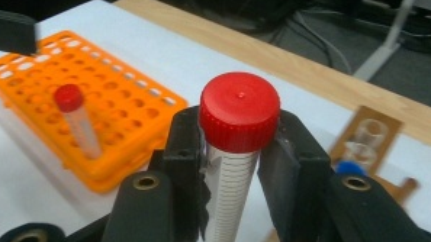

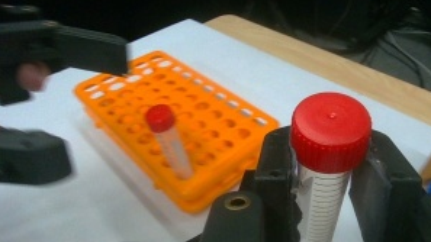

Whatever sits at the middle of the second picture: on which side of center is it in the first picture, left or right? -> Left
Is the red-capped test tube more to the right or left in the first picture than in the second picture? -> Left
